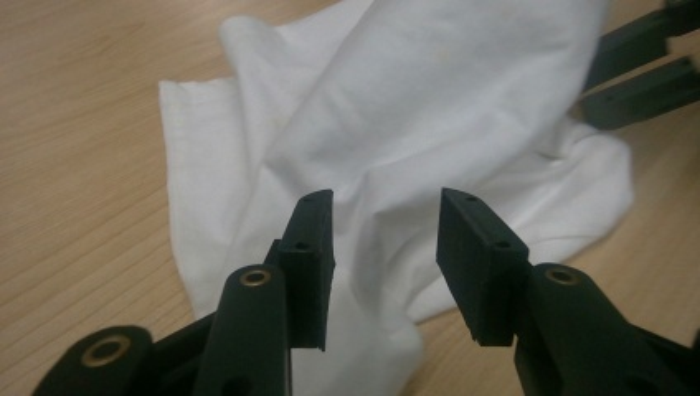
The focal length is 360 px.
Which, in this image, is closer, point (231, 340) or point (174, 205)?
point (231, 340)

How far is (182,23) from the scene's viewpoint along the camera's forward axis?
0.264m

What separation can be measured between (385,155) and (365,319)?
6.7cm

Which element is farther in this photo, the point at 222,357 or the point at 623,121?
the point at 623,121

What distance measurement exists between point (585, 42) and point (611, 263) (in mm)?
94

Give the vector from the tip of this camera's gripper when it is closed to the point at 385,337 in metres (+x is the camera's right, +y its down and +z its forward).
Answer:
(0.004, 0.045, 0.021)

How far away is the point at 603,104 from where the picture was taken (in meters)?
0.162

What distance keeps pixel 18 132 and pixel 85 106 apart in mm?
36

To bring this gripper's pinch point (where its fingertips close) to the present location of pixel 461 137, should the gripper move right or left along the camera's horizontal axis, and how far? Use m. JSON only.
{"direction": "right", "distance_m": 0.035}

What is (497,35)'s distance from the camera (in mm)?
139

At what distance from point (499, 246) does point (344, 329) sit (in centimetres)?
7.6

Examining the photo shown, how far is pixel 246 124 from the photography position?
197mm

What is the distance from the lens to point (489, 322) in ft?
0.245

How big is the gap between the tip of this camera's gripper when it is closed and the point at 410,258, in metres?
0.041

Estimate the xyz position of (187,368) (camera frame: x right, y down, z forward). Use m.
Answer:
(-0.028, 0.030, 0.062)

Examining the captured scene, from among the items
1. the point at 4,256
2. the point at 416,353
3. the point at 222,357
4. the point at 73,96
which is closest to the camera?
the point at 222,357

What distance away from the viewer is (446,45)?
140 millimetres

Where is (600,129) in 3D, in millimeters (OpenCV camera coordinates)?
(120, -33, 171)

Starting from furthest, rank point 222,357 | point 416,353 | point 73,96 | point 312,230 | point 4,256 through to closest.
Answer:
1. point 73,96
2. point 4,256
3. point 416,353
4. point 312,230
5. point 222,357

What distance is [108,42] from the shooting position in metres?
0.253

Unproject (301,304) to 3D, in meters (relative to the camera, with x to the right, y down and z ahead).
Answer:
(-0.010, 0.022, 0.075)

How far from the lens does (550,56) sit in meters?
0.141

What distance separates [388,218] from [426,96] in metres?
0.052

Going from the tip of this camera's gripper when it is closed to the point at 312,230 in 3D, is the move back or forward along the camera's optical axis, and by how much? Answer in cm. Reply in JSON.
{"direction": "back", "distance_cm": 3.2}

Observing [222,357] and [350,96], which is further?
[350,96]

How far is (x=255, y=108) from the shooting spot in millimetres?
201

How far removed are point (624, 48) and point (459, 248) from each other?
154mm
